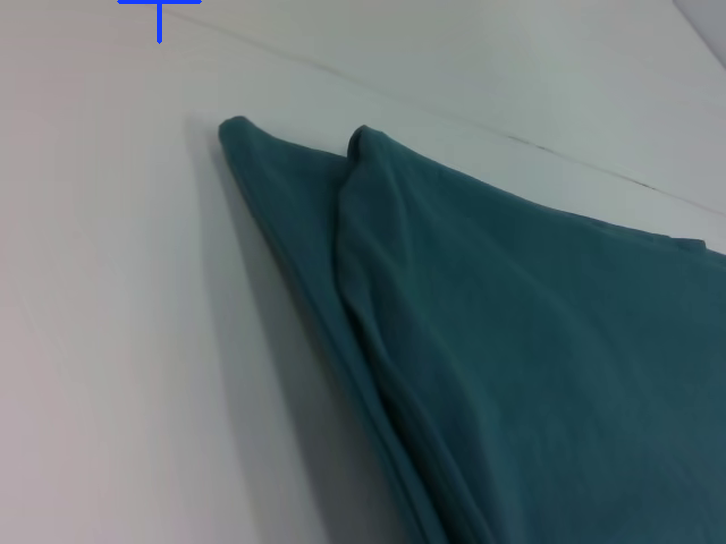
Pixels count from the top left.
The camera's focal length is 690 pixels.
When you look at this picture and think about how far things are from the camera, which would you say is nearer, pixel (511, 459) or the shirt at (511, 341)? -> pixel (511, 459)
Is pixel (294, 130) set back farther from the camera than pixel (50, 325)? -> yes
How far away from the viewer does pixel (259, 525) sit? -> 202 mm
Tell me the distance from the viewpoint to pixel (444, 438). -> 249 mm
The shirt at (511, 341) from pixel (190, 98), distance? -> 181 mm
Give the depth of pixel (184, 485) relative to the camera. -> 197 mm
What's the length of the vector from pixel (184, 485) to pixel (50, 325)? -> 61 mm
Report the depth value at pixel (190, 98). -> 305 mm
